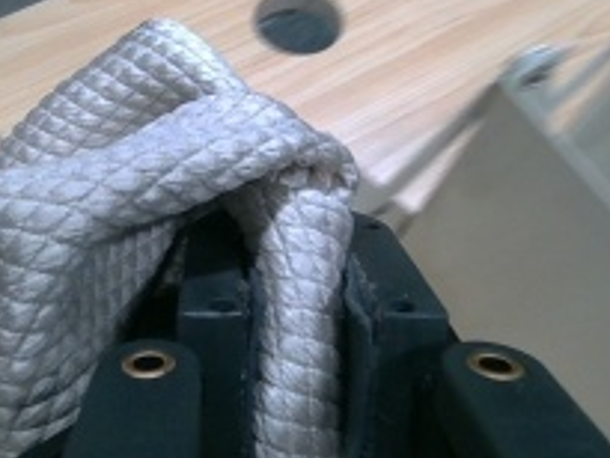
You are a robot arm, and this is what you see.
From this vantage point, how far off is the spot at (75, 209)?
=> ~8.6 centimeters
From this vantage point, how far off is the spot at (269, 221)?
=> ~9.6 centimeters
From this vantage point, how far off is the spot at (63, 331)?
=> ~8.7 centimeters
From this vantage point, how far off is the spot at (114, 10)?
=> ~34.8 centimeters
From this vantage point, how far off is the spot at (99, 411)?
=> ~6.4 centimeters
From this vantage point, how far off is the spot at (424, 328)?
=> ~8.0 centimeters
